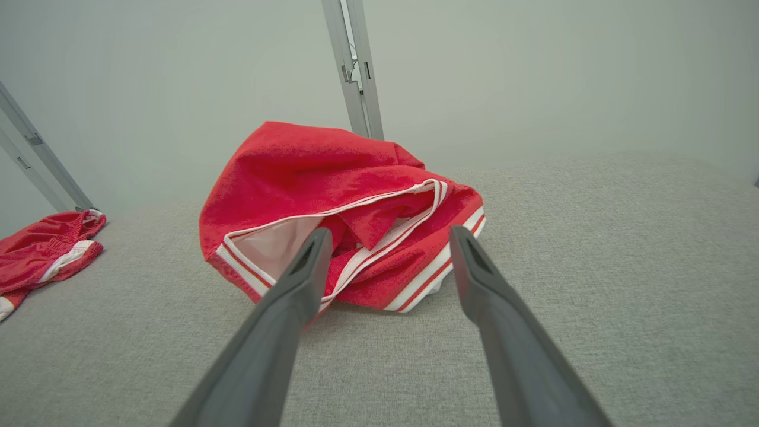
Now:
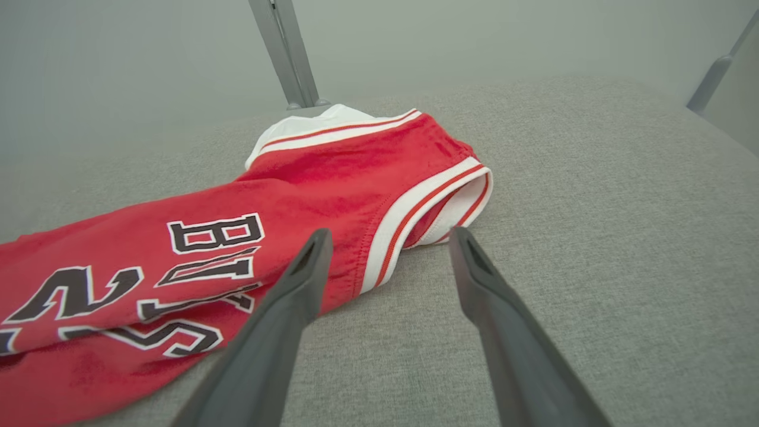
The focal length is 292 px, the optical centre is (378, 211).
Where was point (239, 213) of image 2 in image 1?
moved
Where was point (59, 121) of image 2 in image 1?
[174, 175]
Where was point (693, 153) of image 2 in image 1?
[757, 222]
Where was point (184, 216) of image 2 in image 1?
hidden
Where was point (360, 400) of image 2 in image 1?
[459, 410]
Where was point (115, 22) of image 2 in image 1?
[238, 104]
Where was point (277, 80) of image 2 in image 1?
hidden
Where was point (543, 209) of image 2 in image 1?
[615, 264]
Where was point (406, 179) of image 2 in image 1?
moved
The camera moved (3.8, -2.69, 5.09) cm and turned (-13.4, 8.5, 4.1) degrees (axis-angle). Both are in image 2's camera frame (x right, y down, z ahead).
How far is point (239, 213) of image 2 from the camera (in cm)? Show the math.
In image 1: it moved, so can't triangulate
Depth by eye ≈ 19.6 cm
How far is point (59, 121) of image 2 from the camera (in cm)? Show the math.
In image 1: (174, 175)
Lens distortion: too large to triangulate
Depth by eye ≈ 67.6 cm
